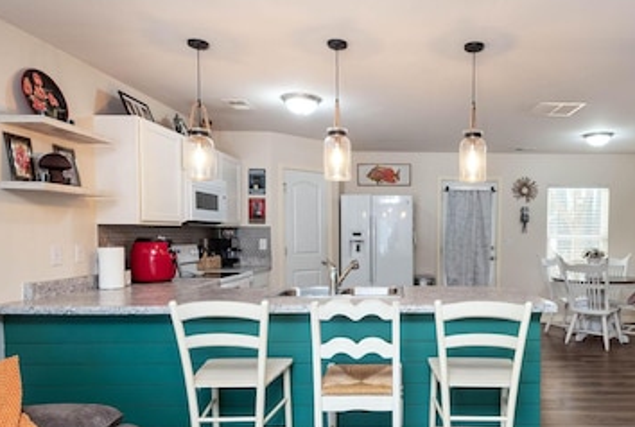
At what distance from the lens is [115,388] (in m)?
2.57

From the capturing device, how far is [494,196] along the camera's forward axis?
5.81m

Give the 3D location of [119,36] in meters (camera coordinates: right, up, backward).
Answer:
(-1.05, 0.97, -2.88)

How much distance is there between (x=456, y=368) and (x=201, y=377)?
3.85 ft

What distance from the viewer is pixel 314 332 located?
74.5 inches

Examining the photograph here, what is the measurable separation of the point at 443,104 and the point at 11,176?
9.71 feet

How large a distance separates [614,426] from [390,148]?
415 cm

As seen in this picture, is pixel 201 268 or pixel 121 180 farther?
pixel 201 268

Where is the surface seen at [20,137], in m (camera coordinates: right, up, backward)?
(-1.56, 0.39, -2.88)

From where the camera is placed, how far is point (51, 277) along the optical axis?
10.0 ft

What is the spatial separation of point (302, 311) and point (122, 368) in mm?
1039

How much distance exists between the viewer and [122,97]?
3649 mm

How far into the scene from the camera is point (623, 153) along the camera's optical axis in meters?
5.51

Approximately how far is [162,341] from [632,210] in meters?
6.09

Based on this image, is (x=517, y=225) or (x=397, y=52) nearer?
(x=397, y=52)

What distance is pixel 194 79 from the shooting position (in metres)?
3.58

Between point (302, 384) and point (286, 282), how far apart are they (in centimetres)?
266

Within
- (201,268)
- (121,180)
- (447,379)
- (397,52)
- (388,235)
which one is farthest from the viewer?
(388,235)

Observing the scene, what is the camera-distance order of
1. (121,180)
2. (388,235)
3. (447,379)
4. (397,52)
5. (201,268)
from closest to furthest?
(447,379)
(397,52)
(121,180)
(201,268)
(388,235)

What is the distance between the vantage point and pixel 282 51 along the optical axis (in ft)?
9.46

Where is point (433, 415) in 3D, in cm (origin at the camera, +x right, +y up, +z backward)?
(62, -106, -217)

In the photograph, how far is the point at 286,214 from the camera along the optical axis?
16.7ft
